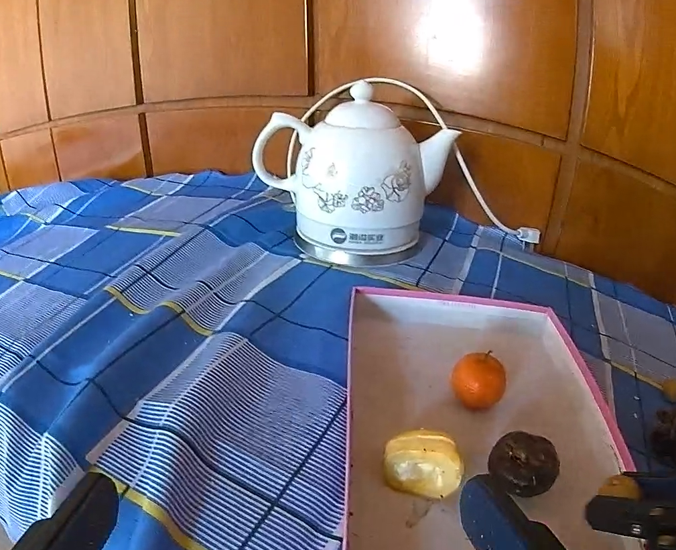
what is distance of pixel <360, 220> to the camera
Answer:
43.5cm
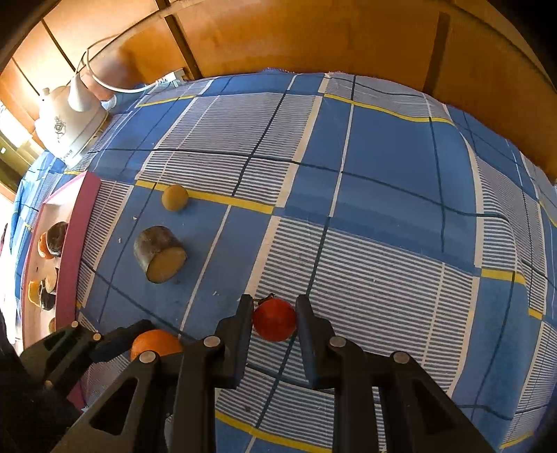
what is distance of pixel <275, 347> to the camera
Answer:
12.6cm
